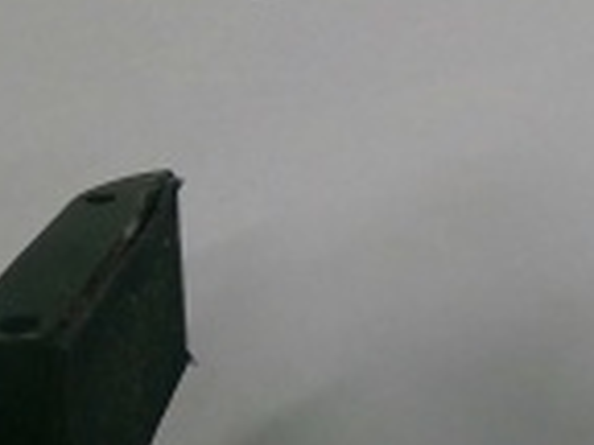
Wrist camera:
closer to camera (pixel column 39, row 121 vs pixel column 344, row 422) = pixel column 344, row 422
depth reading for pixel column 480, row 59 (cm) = 16
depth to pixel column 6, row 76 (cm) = 16
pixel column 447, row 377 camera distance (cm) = 12
